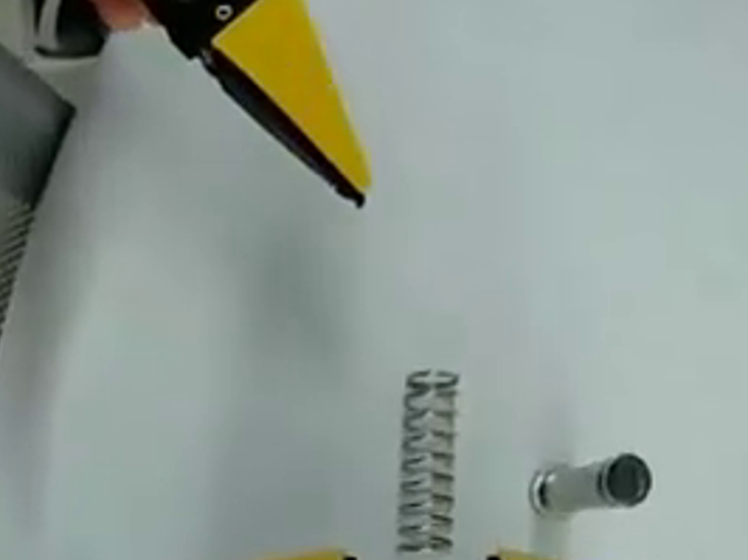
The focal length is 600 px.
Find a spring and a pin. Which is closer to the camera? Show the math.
Spring: at (434, 457), depth ≈ 17.0 cm
Pin: at (597, 479), depth ≈ 11.8 cm
Compare the depths: 11.8 < 17.0
Closer to the camera: pin
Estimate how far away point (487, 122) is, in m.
0.215
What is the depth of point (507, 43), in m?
0.231
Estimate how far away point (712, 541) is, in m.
0.161
